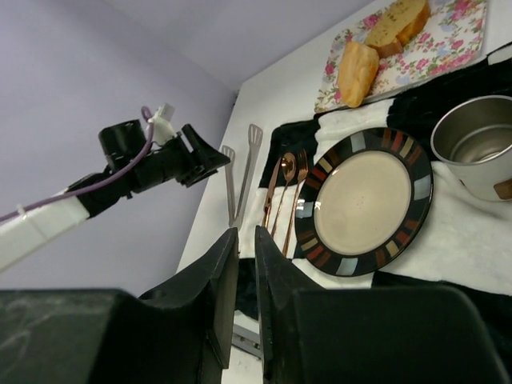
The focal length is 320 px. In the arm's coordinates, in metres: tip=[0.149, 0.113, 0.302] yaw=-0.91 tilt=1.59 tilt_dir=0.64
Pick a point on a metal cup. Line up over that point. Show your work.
Metal cup: at (472, 138)
Where the gripper would land: (476, 343)
Error right in the image: about 0.089 m
Error up in the image: about 0.178 m
Image right, in the arm's axes = (cos(yaw), sin(yaw)) = (cos(-0.91), sin(-0.91)) = (0.614, -0.790)
Image up, in the arm's axes = (-sin(yaw), cos(yaw)) = (0.790, 0.614)
Move = error right * image right + error up * image up = 0.089 * (0.614, -0.790) + 0.178 * (0.790, 0.614) = (0.195, 0.039) m
New position = tip + move = (0.149, 0.113) + (0.195, 0.039) = (0.344, 0.152) m
Length of the move = sqrt(0.195^2 + 0.039^2) = 0.199 m
Already lined up (within 0.02 m)? 0.199 >= 0.02, so no
